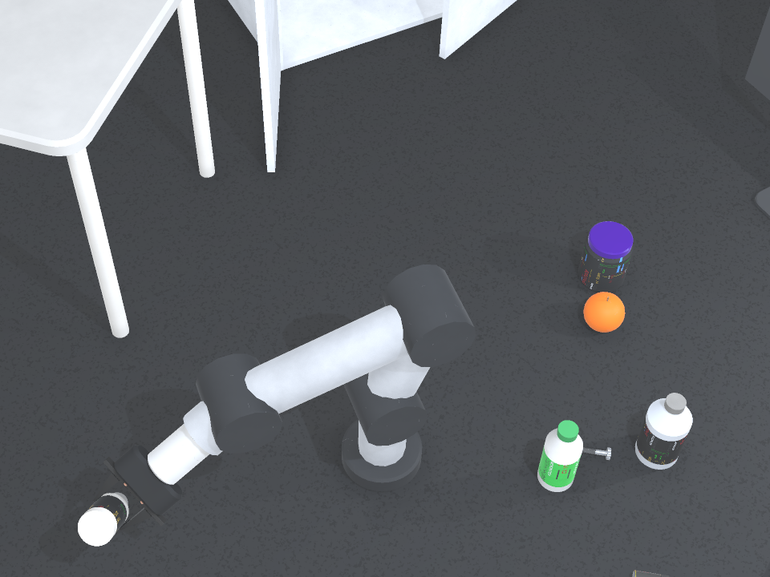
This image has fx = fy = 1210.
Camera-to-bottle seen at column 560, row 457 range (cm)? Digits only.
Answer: 176
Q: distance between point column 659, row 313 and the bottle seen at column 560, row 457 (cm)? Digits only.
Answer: 41
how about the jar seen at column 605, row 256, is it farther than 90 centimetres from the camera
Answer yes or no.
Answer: yes
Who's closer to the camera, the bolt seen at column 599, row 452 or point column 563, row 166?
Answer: bolt seen at column 599, row 452
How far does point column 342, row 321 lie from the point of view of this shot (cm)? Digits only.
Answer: 202
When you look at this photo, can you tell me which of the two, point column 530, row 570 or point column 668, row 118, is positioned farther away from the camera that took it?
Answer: point column 668, row 118
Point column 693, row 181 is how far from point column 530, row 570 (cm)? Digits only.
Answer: 86
